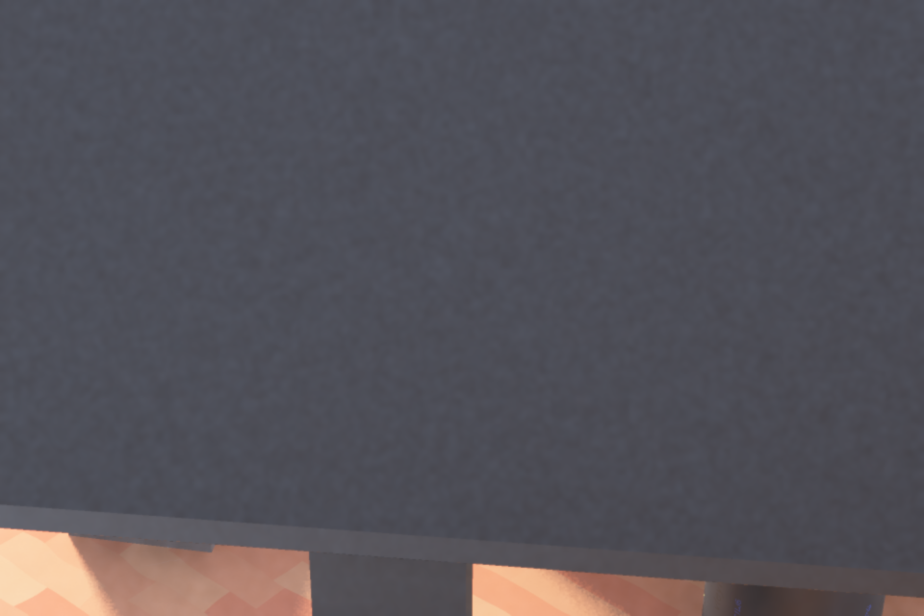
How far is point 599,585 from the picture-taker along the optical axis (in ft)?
2.751

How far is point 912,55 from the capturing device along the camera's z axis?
0.522 meters

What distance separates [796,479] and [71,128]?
0.252 metres

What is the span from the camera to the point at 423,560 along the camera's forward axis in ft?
2.149

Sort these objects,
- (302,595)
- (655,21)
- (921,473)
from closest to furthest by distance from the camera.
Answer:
(655,21)
(921,473)
(302,595)

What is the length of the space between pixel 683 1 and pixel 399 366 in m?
0.152

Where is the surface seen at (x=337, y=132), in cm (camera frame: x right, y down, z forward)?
(-3.7, -5.1, 55.5)

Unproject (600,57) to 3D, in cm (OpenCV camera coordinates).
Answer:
(3.9, -7.1, 53.3)

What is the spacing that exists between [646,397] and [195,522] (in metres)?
0.162

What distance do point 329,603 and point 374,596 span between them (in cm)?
1.7

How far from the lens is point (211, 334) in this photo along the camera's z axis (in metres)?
0.600

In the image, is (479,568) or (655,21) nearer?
(655,21)

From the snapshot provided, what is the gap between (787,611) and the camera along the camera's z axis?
29.45 inches

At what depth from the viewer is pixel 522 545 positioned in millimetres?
634

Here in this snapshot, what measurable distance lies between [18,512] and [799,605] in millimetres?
304

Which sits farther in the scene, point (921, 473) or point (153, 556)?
point (153, 556)

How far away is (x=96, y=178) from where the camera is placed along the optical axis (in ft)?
1.878

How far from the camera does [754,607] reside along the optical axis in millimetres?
755

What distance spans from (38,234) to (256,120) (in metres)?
0.083

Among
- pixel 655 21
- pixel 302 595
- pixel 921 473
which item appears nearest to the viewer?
pixel 655 21

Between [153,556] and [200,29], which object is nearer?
[200,29]

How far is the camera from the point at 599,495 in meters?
0.618

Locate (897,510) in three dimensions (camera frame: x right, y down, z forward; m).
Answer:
(0.140, 0.065, 0.609)
